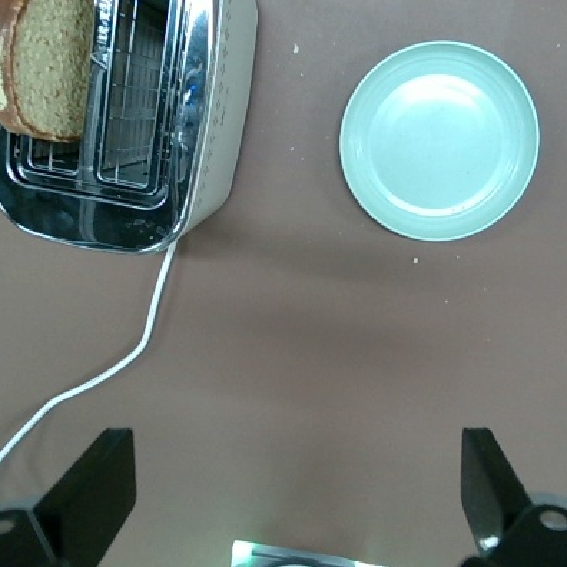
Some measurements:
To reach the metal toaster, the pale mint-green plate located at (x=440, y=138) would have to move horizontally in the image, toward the left.
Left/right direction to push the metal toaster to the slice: left.
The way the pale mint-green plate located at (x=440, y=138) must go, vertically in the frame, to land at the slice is up.
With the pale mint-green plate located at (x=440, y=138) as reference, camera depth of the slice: closer.
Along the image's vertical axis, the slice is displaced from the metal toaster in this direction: up.
